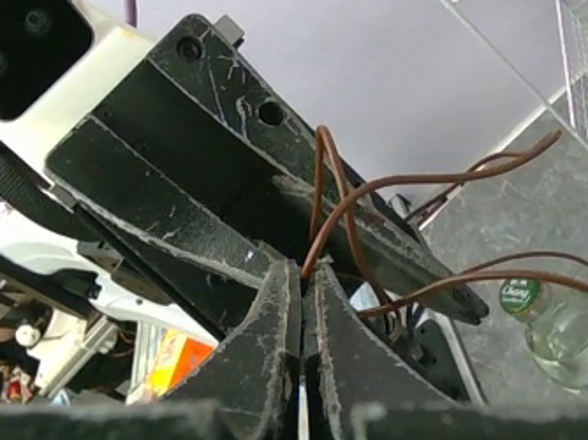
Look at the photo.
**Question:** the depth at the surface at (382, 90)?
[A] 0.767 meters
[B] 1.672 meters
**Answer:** A

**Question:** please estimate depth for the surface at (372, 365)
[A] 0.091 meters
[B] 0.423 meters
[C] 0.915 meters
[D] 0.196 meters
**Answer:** A

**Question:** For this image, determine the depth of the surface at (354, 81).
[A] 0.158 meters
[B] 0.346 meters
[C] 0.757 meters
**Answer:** C

